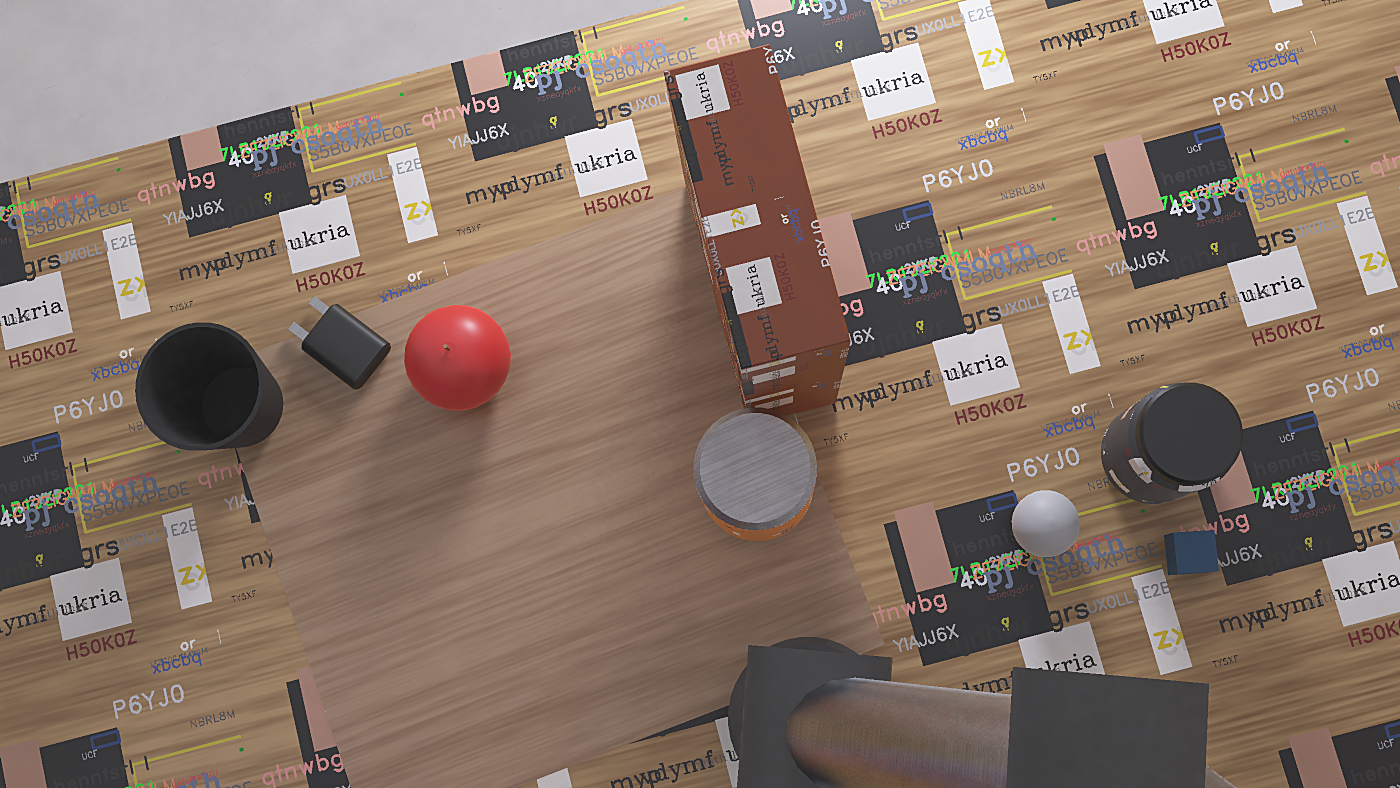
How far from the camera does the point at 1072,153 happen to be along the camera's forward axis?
1133 mm

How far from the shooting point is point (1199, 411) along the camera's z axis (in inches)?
39.00

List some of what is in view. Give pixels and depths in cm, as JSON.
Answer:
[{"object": "ball", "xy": [1045, 523], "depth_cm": 105.5}, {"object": "cup", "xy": [207, 390], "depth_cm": 113.1}]

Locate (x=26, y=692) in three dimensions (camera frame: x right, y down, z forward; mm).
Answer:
(-445, 197, 1110)

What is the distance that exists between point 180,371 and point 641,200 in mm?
324

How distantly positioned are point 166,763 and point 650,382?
0.404 m

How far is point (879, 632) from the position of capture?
1091mm

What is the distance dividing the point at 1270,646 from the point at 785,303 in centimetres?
42.5

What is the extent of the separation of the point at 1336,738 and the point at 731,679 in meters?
0.387

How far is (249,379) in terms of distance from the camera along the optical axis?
1.131 m

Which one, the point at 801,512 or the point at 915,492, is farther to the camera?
the point at 915,492

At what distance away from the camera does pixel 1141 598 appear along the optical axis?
108.7cm

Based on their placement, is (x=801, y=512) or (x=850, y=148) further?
(x=850, y=148)

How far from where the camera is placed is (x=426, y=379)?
3.517 ft

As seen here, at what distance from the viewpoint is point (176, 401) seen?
109.5cm

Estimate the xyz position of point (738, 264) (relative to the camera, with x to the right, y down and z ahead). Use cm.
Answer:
(2.1, -6.9, 90.0)

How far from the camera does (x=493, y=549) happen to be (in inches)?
43.71

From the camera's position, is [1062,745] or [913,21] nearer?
[1062,745]
